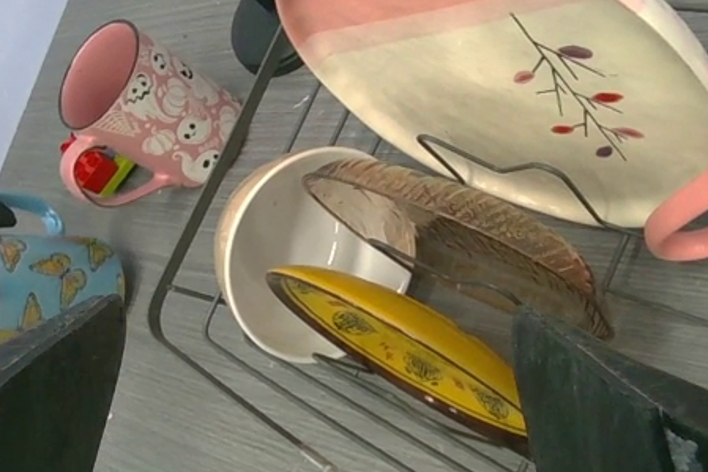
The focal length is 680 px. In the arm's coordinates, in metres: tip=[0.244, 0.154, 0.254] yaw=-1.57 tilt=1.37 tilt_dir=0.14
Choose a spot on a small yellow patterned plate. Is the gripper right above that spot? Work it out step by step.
Small yellow patterned plate: at (472, 379)
Spot straight below the gripper: (604, 452)
Offset right in the image ≈ -0.021 m
Offset up in the image ≈ 0.017 m
Image right, in the arm's axes = (cos(yaw), sin(yaw)) = (cos(-1.57), sin(-1.57)) = (0.001, -1.000)
Image up, in the arm's axes = (-sin(yaw), cos(yaw)) = (1.000, 0.001)
Move = offset right × image right + offset up × image up = -0.021 × (0.001, -1.000) + 0.017 × (1.000, 0.001) = (0.017, 0.021) m
Target = tip + move = (0.244, 0.154) + (0.017, 0.021) = (0.261, 0.175) m
Distance to move = √(0.017² + 0.021²) = 0.027 m
Lined up (within 0.02 m)? 0.027 ≥ 0.02, so no
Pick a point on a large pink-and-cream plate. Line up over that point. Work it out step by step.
Large pink-and-cream plate: at (476, 32)
Spot straight below the gripper: (604, 452)
Offset right in the image ≈ 0.014 m (measured in the arm's xy plane; from this camera angle, the point appears left of the landing spot)
Offset up in the image ≈ 0.141 m
Image right, in the arm's axes = (cos(yaw), sin(yaw)) = (cos(-1.57), sin(-1.57)) = (0.001, -1.000)
Image up, in the arm's axes = (-sin(yaw), cos(yaw)) = (1.000, 0.001)
Move = offset right × image right + offset up × image up = 0.014 × (0.001, -1.000) + 0.141 × (1.000, 0.001) = (0.141, -0.014) m
Target = tip + move = (0.244, 0.154) + (0.141, -0.014) = (0.385, 0.140) m
Distance to move = √(0.141² + (-0.014)²) = 0.142 m
Lined up before the move (within 0.02 m)? 0.142 ≥ 0.02, so no
